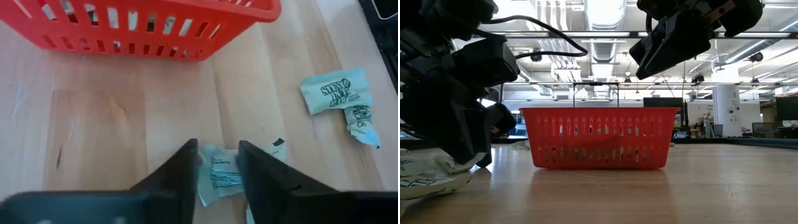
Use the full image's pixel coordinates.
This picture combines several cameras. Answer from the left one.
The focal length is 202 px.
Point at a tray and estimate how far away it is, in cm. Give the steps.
Position in the image: (143, 25)
Opposite edges: (15, 30), (244, 30)
Apparent size = 244 - 15 = 229 px
Actual size ≈ 9.1 cm
Distance = focal length × actual size / apparent size = 202 × 9.1 / 229 = 8.0 cm
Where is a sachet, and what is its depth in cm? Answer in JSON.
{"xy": [214, 163], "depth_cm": 10.0}
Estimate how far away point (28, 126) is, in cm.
8.7
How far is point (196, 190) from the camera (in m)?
0.101
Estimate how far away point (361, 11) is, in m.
0.216
